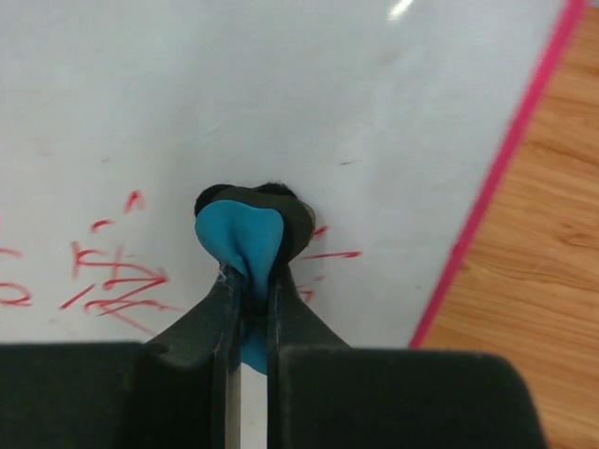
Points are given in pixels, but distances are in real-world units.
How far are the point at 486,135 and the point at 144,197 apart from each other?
0.380 ft

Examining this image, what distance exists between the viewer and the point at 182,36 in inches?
4.40

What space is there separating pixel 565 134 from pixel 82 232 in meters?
0.429

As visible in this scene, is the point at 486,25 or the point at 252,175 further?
the point at 252,175

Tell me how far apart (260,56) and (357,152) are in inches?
1.68

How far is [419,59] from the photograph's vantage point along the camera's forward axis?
11.7cm

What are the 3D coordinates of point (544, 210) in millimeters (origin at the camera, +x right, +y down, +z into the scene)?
(217, -12, 368)

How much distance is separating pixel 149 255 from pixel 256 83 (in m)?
0.080

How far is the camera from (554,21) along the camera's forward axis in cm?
11.3

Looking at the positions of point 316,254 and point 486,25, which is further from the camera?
point 316,254

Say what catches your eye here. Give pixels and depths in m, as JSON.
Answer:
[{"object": "red writing", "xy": [109, 281], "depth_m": 0.164}, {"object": "blue eraser", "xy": [244, 234], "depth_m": 0.124}]

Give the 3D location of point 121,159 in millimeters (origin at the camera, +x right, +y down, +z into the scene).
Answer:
(-60, -22, 132)

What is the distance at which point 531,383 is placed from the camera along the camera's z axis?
31.8 centimetres

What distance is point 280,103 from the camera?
12.3 centimetres

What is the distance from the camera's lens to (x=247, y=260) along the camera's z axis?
124mm

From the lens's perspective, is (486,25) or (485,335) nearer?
(486,25)

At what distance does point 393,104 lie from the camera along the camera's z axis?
124 millimetres

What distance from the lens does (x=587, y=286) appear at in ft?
1.145
